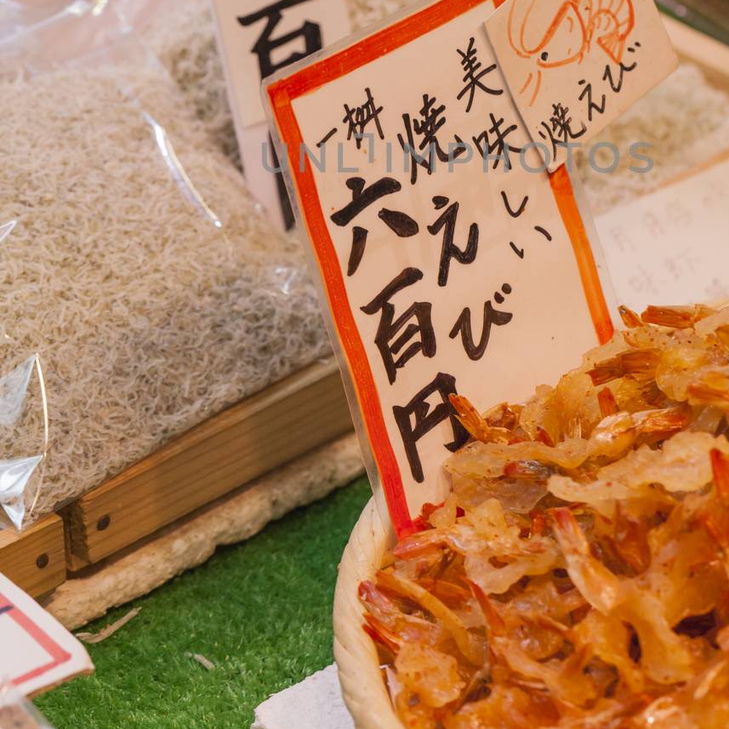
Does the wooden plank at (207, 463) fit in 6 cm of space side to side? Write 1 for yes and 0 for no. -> 1
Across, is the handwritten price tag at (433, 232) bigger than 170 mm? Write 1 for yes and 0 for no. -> 0
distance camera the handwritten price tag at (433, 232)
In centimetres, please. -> 72.6 cm
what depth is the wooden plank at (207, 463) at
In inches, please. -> 32.3 in
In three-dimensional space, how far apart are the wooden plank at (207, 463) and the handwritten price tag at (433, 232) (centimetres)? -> 16.1 cm
